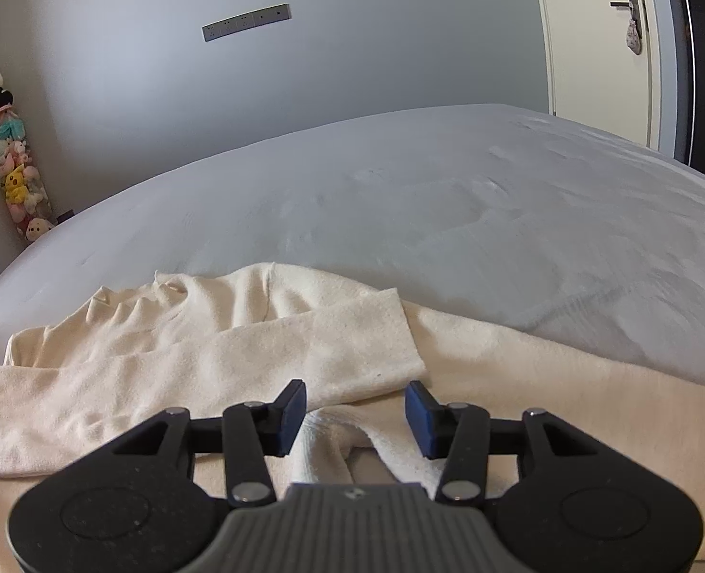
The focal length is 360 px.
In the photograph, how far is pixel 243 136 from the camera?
1.643 meters

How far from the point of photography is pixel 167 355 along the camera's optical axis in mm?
259

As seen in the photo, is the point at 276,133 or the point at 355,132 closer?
the point at 355,132

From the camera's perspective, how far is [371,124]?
866mm

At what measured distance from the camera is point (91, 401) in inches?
8.80

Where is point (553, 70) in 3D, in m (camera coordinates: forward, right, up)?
(1.627, 1.203, 1.330)

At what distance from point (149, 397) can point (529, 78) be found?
233.1cm

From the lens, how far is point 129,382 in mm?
238

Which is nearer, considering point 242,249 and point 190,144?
point 242,249

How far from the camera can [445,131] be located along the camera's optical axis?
0.688 metres

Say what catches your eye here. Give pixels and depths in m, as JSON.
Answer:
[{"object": "ribbed cuff", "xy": [344, 440], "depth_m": 0.156}]

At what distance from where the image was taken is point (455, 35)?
1528mm

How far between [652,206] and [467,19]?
180.0 centimetres

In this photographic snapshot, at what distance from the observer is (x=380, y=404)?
18.5 cm

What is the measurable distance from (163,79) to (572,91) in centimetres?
220.9

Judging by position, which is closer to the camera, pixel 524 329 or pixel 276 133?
pixel 524 329

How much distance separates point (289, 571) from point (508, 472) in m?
0.129

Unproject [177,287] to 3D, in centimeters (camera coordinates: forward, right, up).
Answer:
(34.5, -18.3, 0.1)
